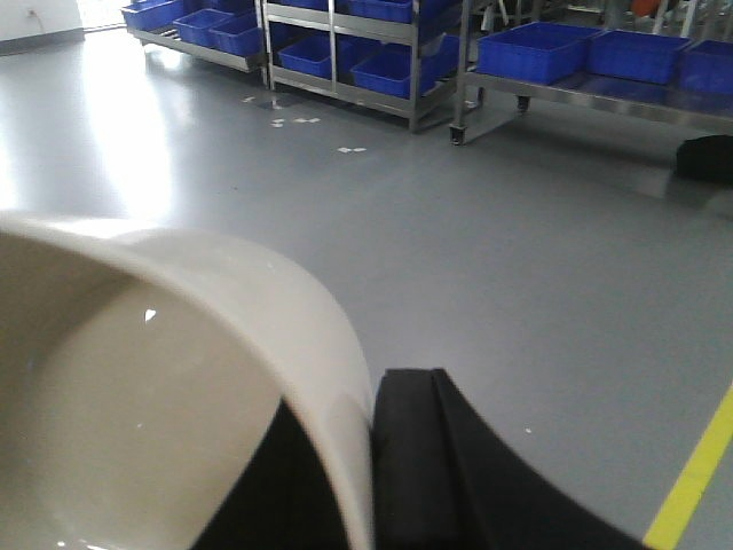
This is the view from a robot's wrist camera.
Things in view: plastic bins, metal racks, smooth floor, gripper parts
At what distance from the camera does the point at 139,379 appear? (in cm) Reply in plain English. It's 18 cm away.
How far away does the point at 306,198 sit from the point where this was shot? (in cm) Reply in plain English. 248 cm, roughly.
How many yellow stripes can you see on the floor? There is one yellow stripe on the floor.
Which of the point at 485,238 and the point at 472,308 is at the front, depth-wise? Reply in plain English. It looks like the point at 472,308 is nearer.
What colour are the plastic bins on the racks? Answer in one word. Blue
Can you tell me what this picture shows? A large, pale, rounded hollow object and dark gripper parts are close to the camera, with a shiny grey floor and metal racks of plastic bins behind them.
